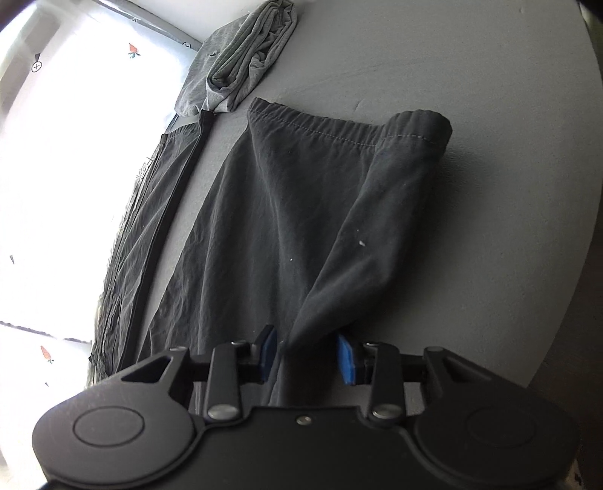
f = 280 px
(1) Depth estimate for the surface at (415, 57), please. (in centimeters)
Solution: 18.4 centimeters
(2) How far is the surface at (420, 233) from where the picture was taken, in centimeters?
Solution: 15.7 centimeters
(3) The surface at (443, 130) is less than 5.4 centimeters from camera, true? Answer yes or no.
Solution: no
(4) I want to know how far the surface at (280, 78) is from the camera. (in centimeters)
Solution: 30.6 centimeters
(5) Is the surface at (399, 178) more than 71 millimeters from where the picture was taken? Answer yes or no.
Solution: yes
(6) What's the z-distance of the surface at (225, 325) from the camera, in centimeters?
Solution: 22.1 centimeters
